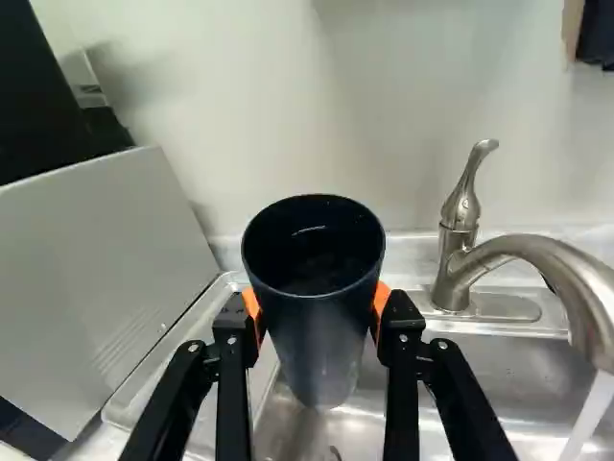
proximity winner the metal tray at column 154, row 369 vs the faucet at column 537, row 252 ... The faucet
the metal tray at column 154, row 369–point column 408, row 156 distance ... 553 millimetres
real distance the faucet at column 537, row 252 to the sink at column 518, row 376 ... 307 millimetres
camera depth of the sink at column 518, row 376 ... 359 millimetres
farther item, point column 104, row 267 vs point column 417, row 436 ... Point column 104, row 267
